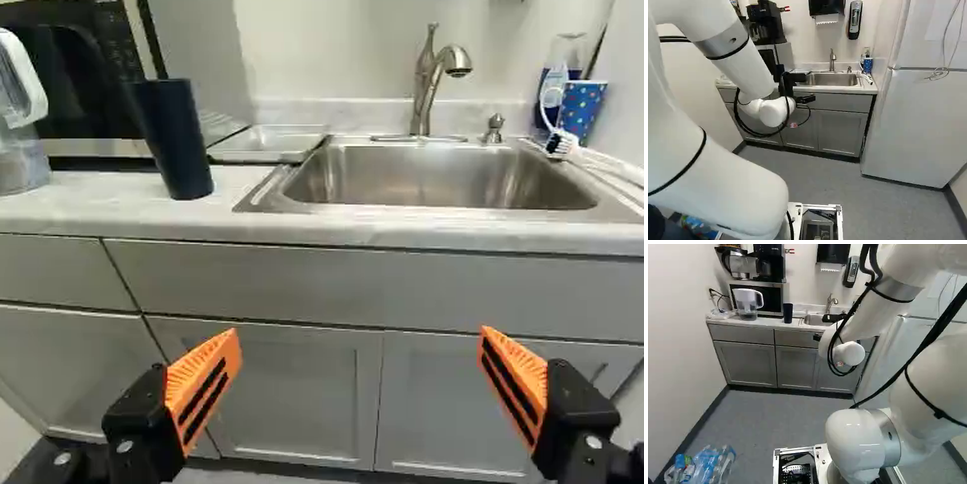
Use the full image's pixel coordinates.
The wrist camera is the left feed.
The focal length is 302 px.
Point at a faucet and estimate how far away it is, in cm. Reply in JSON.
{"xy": [428, 84], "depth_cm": 70.9}
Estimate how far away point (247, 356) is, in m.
0.578
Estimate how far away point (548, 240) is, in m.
0.406
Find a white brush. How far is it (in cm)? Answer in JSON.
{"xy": [631, 175], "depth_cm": 53.4}
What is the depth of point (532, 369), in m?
0.136
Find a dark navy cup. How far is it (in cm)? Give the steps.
Position in the image: (174, 140)
Endpoints: (147, 144), (200, 132)
Size in the image = sqrt((200 - 147)^2 + (144 - 132)^2) = 54 px
Actual size: about 7.6 cm
Distance from the camera = focal length * actual size / size in the image = 302 * 7.6 / 54 = 42.5 cm
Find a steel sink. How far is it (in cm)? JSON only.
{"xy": [440, 179], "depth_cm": 82.1}
